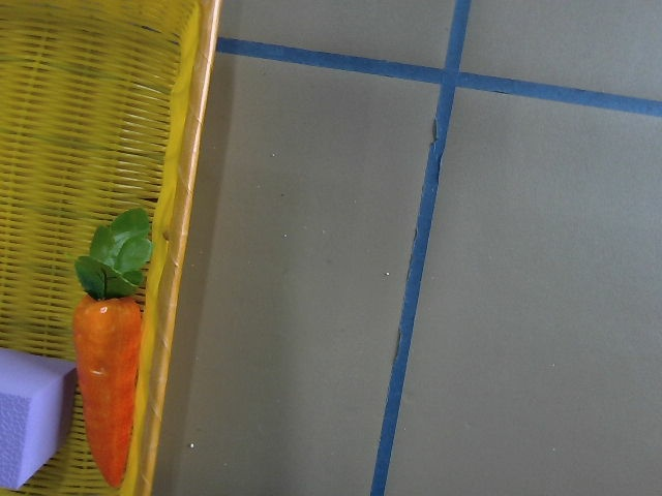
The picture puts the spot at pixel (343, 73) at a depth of 33 cm.
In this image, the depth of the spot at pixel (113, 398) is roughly 32 cm.
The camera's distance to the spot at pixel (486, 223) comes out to 34 cm.
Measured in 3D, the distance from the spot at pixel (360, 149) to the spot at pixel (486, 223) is 10 cm.
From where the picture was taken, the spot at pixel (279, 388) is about 35 cm away.
